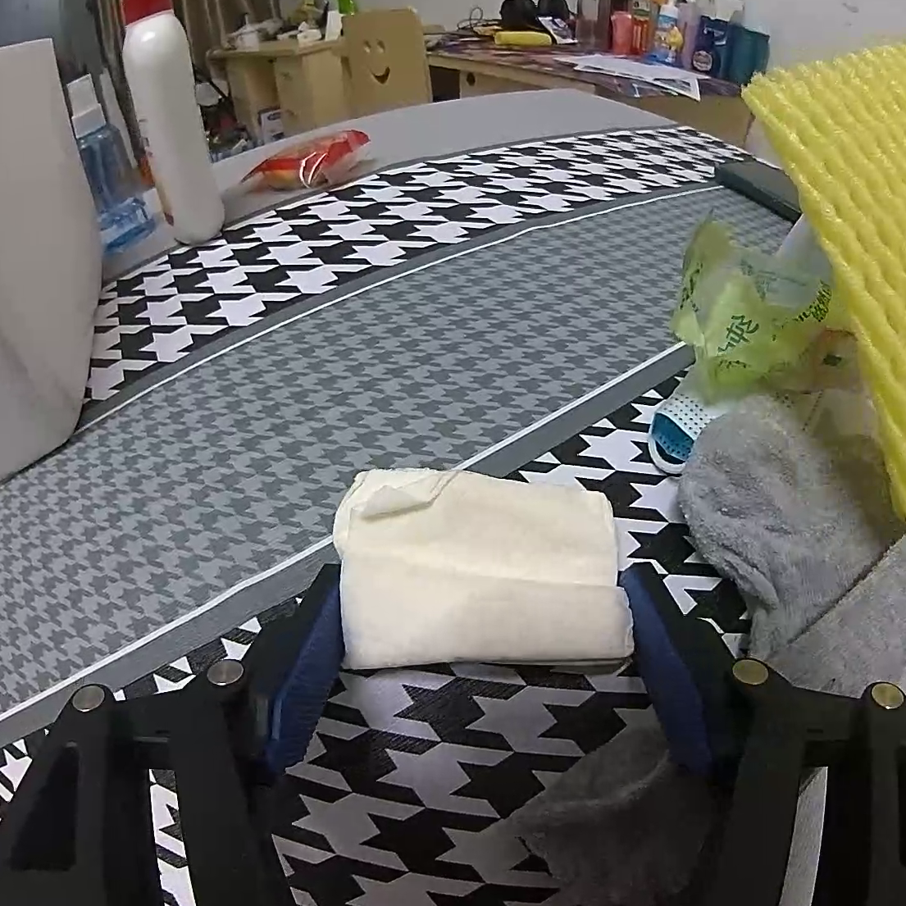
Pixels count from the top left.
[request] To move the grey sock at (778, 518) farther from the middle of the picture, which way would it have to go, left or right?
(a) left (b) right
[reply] b
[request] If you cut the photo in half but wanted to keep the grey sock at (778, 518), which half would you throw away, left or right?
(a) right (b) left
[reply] b
